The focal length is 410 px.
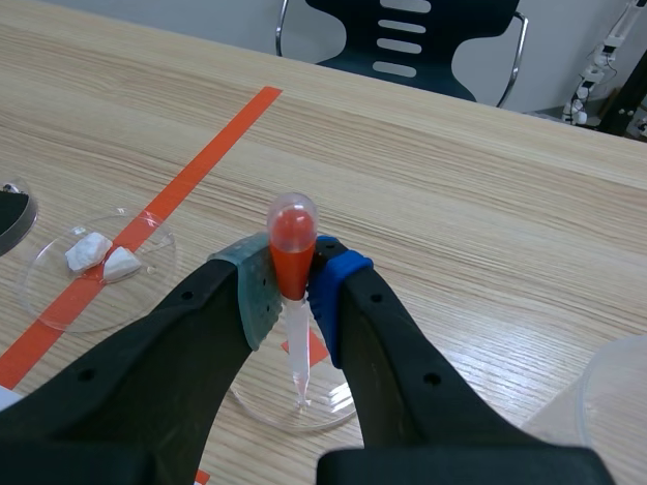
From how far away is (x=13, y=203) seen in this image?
11.17 inches

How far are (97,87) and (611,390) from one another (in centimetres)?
45.3

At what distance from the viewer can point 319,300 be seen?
106 millimetres

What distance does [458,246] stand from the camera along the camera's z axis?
0.276 meters

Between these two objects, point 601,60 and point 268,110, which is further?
point 601,60

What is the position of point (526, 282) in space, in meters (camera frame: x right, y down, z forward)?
(0.132, 0.026, 0.259)

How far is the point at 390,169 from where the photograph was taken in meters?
0.324

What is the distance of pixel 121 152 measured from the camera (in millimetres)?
331

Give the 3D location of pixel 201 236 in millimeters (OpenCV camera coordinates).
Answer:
(-83, -4, 278)

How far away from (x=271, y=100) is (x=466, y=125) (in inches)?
7.14

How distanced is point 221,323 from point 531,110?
1618mm

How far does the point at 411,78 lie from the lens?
0.948m

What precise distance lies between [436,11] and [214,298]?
0.923 m

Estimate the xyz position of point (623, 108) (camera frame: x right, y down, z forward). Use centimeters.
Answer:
(100.1, -44.9, 131.0)

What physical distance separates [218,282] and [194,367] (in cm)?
1.9

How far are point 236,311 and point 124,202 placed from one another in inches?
9.36

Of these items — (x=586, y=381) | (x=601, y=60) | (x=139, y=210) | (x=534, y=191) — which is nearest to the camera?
(x=586, y=381)

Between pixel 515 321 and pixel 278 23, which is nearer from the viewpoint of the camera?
pixel 515 321

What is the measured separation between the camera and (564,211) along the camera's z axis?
0.299 meters

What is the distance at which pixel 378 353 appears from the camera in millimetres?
73

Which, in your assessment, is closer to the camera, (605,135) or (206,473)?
(206,473)

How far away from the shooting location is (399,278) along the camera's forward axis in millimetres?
259

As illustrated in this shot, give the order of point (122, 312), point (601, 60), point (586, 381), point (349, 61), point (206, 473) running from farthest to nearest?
point (601, 60)
point (349, 61)
point (122, 312)
point (206, 473)
point (586, 381)
